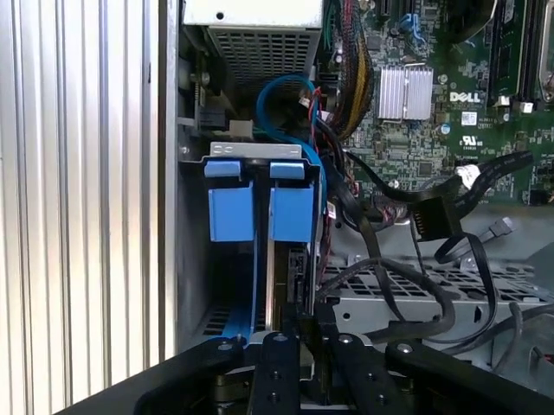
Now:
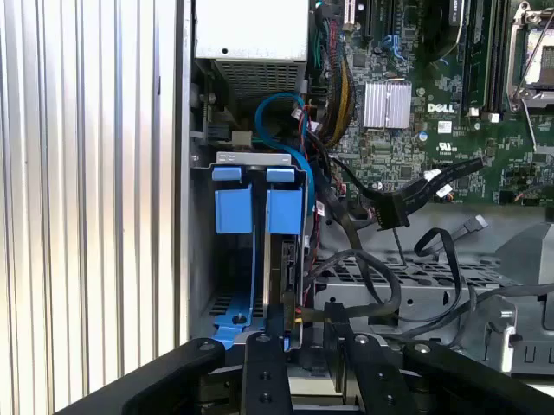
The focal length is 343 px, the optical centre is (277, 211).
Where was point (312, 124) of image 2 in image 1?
[323, 113]
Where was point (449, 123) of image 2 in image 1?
[474, 114]
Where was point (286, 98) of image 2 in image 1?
[293, 81]
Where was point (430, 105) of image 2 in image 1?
[453, 94]
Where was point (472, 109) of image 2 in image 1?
[502, 97]
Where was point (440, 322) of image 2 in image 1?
[472, 344]
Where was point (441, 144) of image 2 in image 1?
[464, 138]
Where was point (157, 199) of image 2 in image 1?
[147, 199]
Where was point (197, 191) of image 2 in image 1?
[188, 190]
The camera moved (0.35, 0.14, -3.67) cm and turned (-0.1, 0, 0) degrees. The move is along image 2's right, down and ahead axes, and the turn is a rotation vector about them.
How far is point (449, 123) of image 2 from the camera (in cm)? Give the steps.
In image 1: (474, 114)
Lens distortion: small
Corrected for the turn = (474, 114) rotated by (0.1, 0, 0) degrees = (474, 113)
Disparity in x = 474 − 449 = 25 px
Pixels from centre = 474 − 277 = 197 px
Depth = (focal length × move right − pixels from centre × move ahead) ÷ disparity = (343 × 0.35 − 197 × (-3.67)) ÷ 25 = (120.05 − (-722.99)) ÷ 25 = 843.04 ÷ 25 = 33.7 cm
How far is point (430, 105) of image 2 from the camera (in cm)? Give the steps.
In image 1: (453, 94)
Lens distortion: small
Corrected for the turn = (453, 94) rotated by (0.1, 0, 0) degrees = (453, 93)
Disparity in x = 453 − 430 = 23 px
Pixels from centre = 453 − 277 = 176 px
Depth = (focal length × move right − pixels from centre × move ahead) ÷ disparity = (343 × 0.35 − 176 × (-3.67)) ÷ 23 = (120.05 − (-645.92)) ÷ 23 = 765.97 ÷ 23 = 33.3 cm
